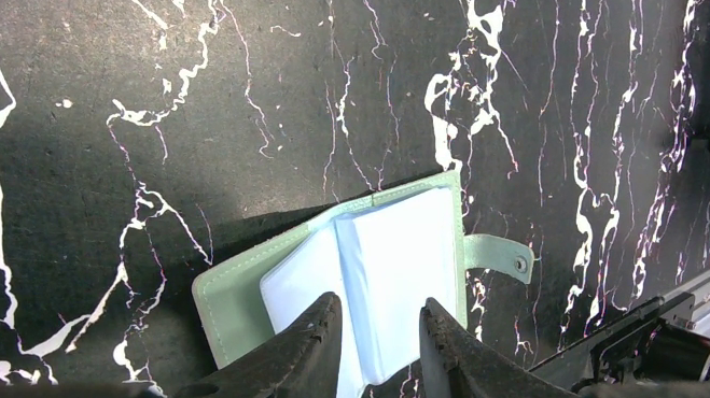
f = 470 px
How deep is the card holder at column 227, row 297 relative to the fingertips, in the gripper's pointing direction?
2.6 cm
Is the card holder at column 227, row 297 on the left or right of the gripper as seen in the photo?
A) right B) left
B
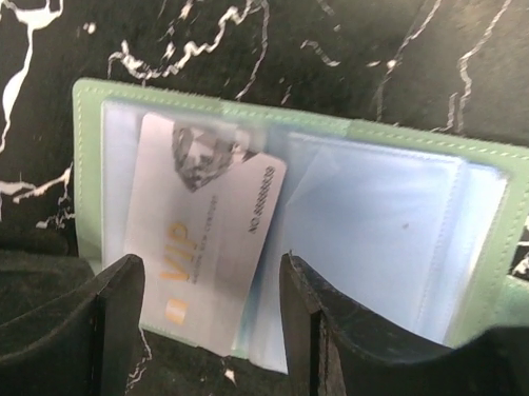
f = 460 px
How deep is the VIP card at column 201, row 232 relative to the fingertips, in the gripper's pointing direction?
2.0 cm
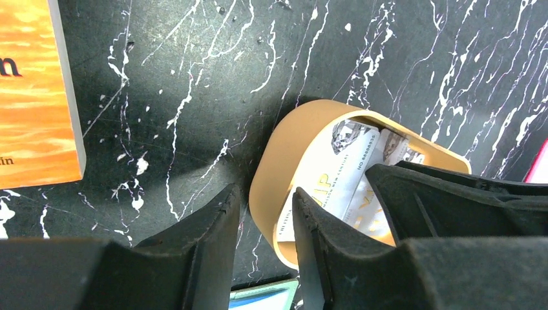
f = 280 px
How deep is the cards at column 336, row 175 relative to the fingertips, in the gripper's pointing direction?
2.4 cm
